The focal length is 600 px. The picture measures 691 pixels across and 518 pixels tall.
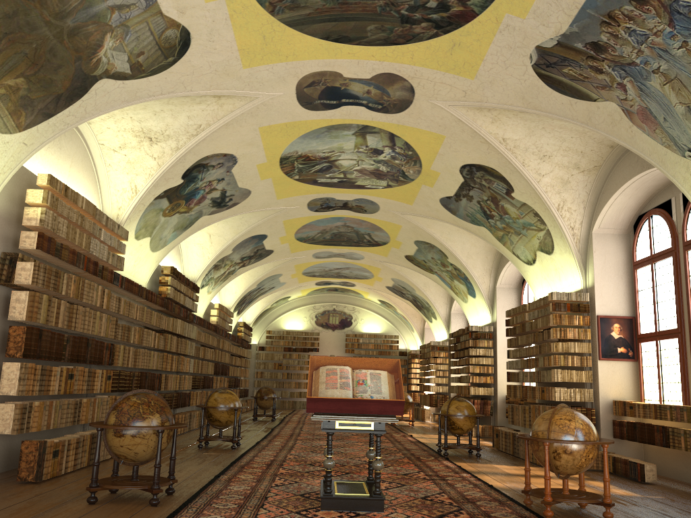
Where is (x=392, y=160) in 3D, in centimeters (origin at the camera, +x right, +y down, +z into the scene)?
(123, -290, 1564)

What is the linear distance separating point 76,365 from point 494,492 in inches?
343

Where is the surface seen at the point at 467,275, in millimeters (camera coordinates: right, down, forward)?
(4478, 167, 21874)

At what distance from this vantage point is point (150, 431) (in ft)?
25.5

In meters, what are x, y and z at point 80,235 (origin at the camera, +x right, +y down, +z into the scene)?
(-4.83, -0.64, 10.92)

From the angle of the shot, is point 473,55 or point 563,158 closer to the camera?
point 473,55

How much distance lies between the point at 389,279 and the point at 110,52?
22.8 metres

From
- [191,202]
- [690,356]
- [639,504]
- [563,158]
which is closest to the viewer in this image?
[639,504]

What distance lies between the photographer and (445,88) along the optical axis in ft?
38.0

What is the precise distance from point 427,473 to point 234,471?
353cm

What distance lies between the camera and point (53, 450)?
30.3 feet

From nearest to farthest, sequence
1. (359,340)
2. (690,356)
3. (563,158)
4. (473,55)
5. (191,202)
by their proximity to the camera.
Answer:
(473,55) → (690,356) → (563,158) → (191,202) → (359,340)

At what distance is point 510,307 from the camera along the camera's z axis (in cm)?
2141

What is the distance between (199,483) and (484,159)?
9.23 meters

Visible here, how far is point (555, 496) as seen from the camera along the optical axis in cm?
795

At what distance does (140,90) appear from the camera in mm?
10271

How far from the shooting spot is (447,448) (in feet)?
46.8

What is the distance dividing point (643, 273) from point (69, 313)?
11.8m

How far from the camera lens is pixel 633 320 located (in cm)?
1340

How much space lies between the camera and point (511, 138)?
12.7 meters

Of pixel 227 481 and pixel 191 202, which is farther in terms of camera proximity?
pixel 191 202

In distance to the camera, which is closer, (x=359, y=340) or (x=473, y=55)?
(x=473, y=55)

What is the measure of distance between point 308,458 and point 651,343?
7689 millimetres
